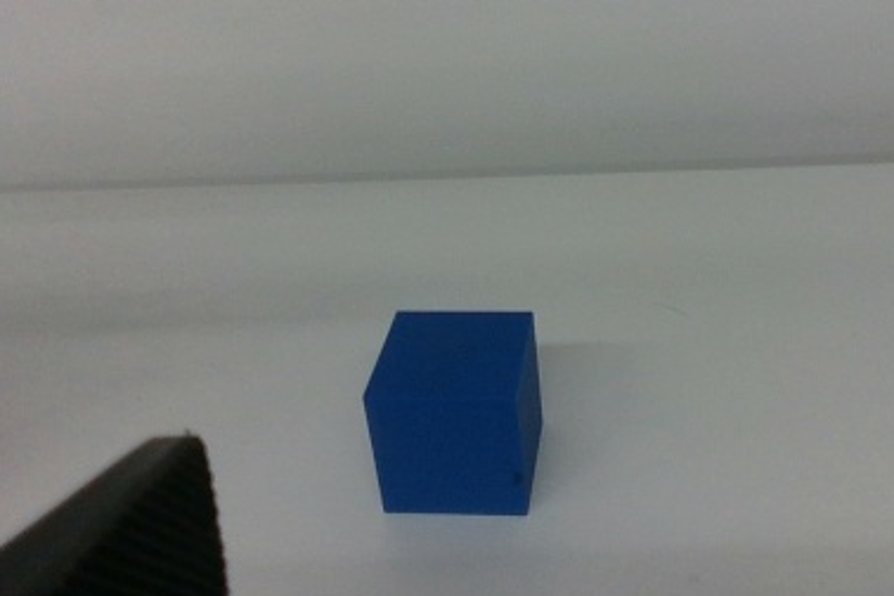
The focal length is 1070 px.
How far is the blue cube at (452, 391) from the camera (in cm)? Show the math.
Physical size ≈ 6.8 cm
Edge pixels: (452, 313), (452, 514)
Apparent size = 514 - 313 = 201 px
Distance from the camera = focal length × physical size / apparent size = 1070 × 6.8 / 201 = 36.2 cm
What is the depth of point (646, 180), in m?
0.58
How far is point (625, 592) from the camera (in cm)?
33.2
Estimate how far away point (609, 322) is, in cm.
46.2
